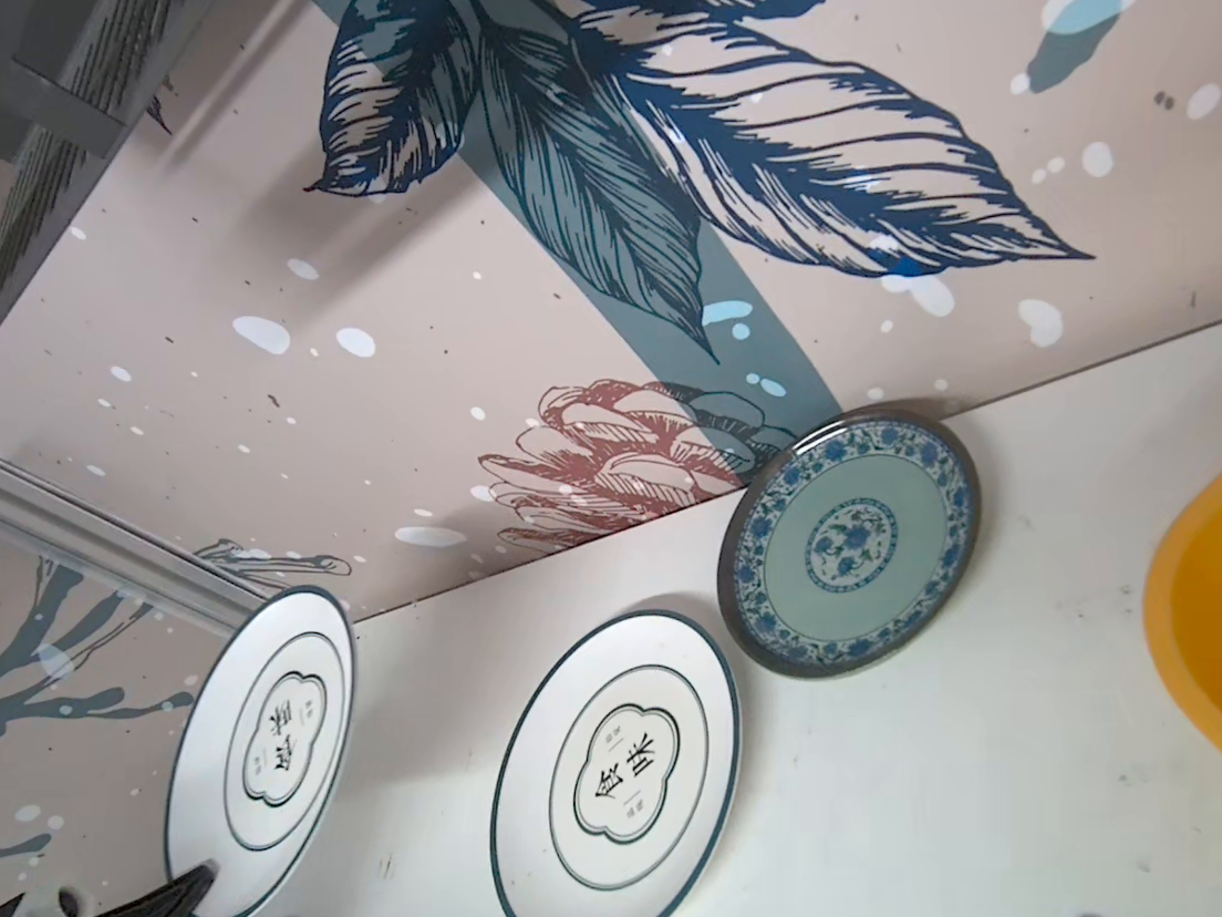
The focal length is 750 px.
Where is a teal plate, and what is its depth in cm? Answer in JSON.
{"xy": [858, 515], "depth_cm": 40.8}
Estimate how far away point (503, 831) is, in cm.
44.3
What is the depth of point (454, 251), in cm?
40.1
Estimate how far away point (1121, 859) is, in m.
0.264
